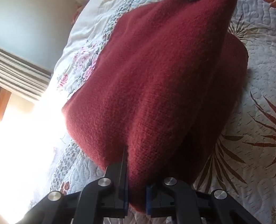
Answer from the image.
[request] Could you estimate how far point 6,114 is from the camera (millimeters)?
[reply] Roughly 1374 mm
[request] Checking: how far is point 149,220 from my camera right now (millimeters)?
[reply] Roughly 166 mm
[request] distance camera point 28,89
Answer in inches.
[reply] Roughly 55.2 in
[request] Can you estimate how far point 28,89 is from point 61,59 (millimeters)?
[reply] Roughly 715 mm
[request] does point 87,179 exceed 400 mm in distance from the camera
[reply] Nope
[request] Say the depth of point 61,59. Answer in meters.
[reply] Roughly 1.019 m
